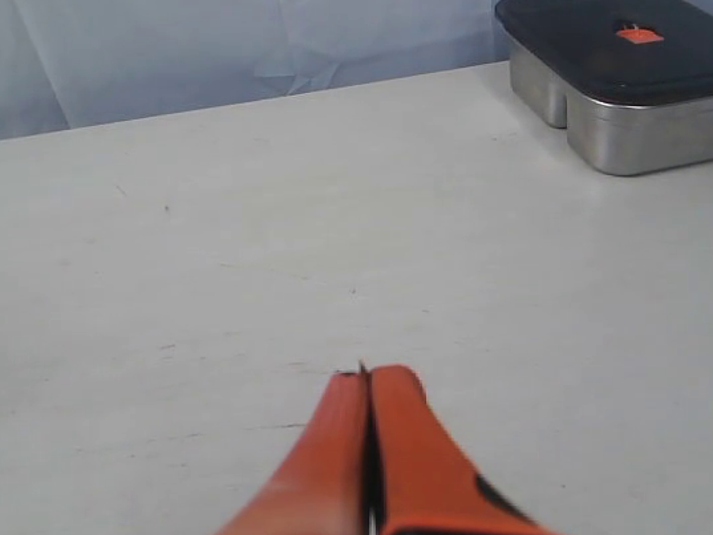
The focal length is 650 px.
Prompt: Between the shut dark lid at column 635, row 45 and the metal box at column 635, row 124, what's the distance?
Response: 87 mm.

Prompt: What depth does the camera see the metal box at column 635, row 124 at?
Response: 456 mm.

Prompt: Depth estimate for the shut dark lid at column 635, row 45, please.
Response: 501 mm.

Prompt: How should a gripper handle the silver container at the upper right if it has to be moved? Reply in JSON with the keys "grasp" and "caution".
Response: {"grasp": "hold it firmly by its metal sides", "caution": "keep it level and don't lift it by the top, which may come off"}

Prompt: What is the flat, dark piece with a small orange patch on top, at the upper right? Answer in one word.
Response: Lid

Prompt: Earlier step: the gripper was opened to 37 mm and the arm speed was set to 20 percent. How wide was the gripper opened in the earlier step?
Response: 37 mm

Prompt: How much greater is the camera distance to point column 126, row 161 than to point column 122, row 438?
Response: 242 mm.

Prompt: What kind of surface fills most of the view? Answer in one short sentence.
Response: It is a pale, flat surface with a few scuff marks.

